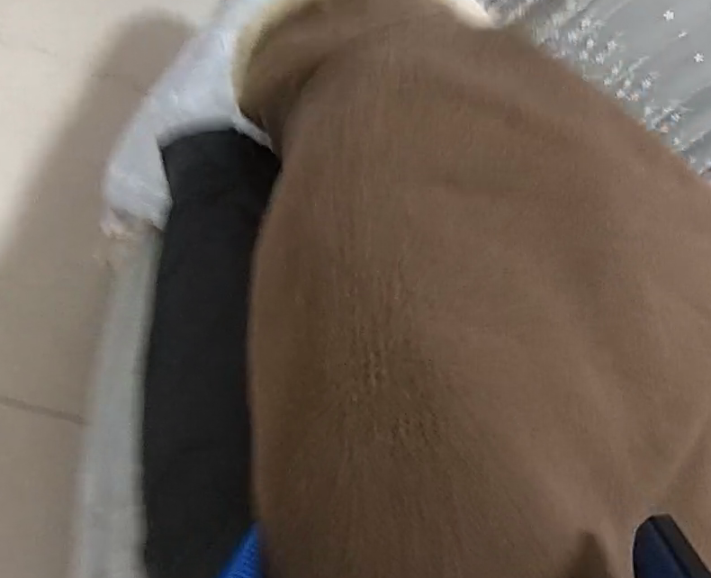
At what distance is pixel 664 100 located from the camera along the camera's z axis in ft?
5.629

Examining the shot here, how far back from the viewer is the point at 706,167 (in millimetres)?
1988

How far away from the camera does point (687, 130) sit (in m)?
1.829

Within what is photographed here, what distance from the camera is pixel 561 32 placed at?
59.06 inches

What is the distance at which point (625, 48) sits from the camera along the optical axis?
1.536 metres

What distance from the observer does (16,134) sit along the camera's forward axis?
2.197 feet

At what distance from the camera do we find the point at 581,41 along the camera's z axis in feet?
5.004

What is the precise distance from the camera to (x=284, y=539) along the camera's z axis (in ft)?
0.329
